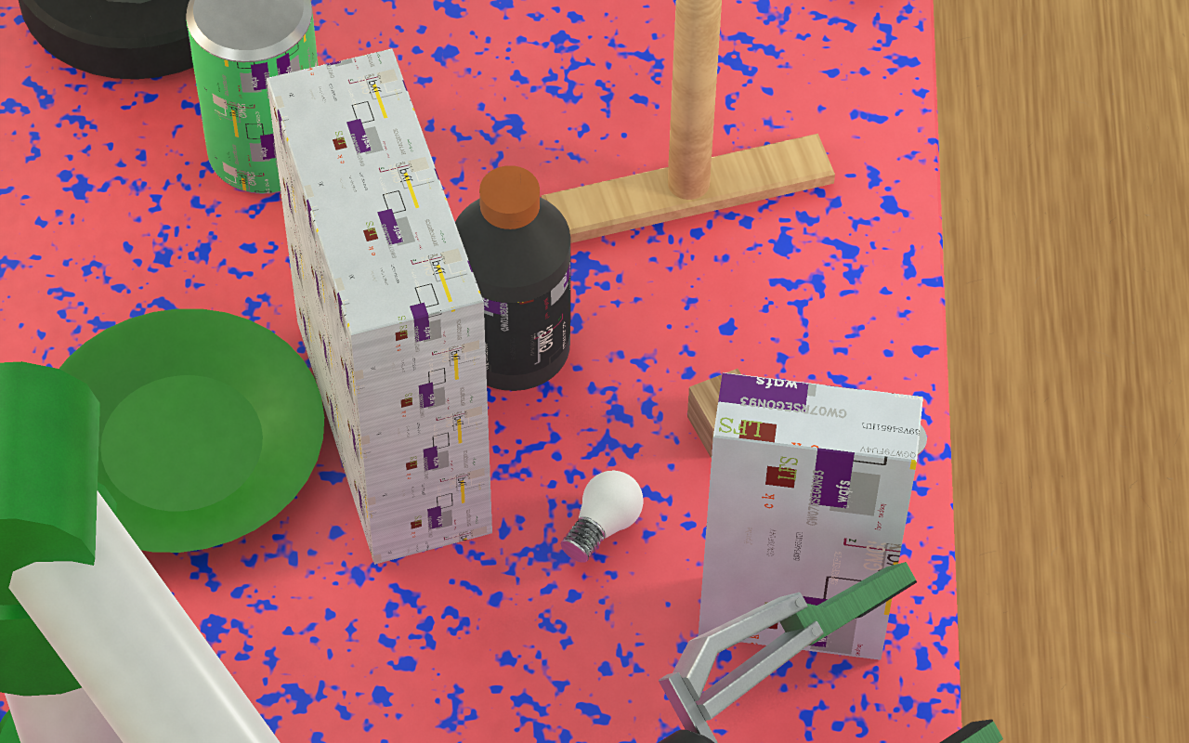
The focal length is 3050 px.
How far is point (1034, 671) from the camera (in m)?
2.46
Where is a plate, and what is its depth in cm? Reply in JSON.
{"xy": [199, 424], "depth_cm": 159.4}
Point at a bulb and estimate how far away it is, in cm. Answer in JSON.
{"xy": [603, 513], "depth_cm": 154.1}
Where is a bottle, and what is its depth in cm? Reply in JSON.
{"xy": [519, 278], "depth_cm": 153.2}
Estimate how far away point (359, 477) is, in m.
1.51
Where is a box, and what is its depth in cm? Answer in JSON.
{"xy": [385, 304], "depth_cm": 138.9}
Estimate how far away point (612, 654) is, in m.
1.52
